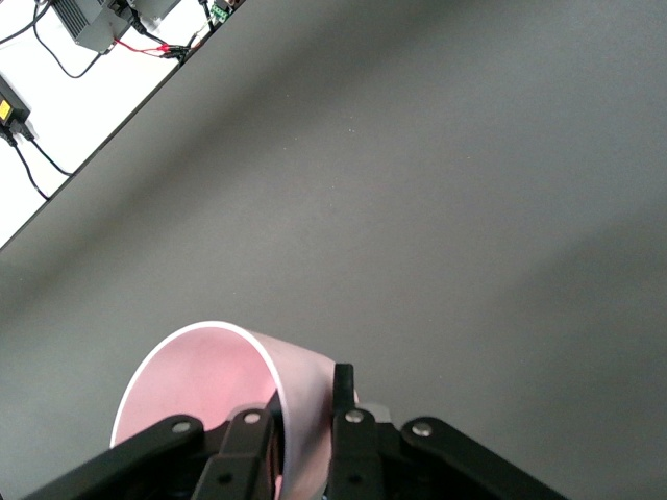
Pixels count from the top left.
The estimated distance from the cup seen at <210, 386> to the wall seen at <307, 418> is 82 mm.
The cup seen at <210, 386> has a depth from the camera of 202 mm.
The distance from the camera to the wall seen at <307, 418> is 140 mm.
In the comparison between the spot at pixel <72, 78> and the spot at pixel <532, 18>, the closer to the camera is the spot at pixel <532, 18>.
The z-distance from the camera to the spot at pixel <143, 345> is 717 mm.
